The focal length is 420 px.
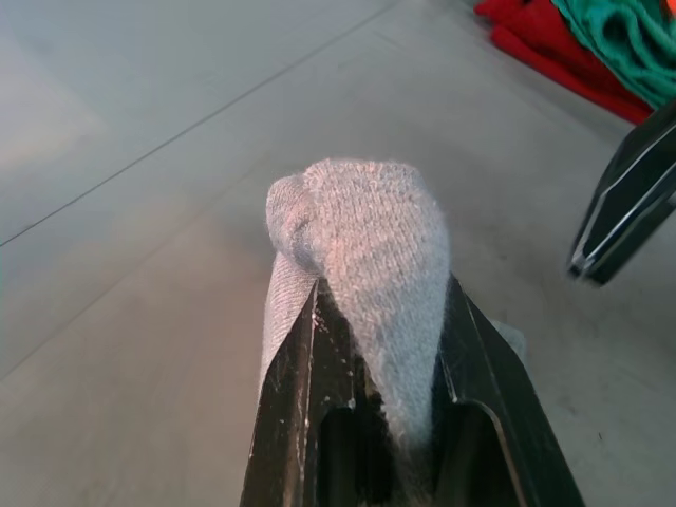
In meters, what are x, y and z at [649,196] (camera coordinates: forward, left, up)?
(0.105, -0.079, 0.014)

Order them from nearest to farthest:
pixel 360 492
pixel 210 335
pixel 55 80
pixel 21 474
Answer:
pixel 360 492 < pixel 21 474 < pixel 210 335 < pixel 55 80

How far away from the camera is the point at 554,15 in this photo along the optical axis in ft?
1.035

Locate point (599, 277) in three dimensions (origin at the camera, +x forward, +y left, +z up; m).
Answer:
(0.103, -0.065, -0.006)

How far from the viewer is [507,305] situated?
0.184 meters

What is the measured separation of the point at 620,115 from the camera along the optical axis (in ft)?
0.993

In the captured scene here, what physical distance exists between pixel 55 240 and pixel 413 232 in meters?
0.144

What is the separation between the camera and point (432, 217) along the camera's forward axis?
0.070 meters

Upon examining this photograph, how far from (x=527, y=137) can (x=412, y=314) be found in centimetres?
24.3

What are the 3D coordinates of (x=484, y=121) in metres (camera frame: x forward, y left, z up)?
(0.261, -0.092, 0.082)

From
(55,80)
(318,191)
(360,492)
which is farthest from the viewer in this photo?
(55,80)

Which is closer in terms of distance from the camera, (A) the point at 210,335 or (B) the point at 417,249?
(B) the point at 417,249

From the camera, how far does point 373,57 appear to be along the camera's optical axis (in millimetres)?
272

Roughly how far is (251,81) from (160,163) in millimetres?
78

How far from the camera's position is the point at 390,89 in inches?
10.10

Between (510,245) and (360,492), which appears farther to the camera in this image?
(510,245)

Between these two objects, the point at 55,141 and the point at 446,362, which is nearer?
the point at 446,362

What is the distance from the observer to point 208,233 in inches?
6.63

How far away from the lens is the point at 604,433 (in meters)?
0.162

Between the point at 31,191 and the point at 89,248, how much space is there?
0.036 metres

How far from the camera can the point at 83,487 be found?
0.112 m

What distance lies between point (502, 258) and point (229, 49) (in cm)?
19.2
